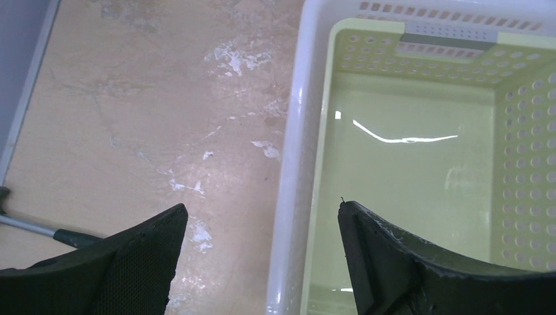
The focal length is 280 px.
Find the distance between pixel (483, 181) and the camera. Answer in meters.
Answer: 0.324 m
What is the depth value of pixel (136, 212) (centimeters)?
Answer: 31.4 cm
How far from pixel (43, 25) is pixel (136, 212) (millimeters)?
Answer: 256 mm
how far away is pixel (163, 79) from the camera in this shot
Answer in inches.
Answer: 13.0 in
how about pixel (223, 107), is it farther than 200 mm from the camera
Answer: Yes
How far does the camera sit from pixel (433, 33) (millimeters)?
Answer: 243 mm
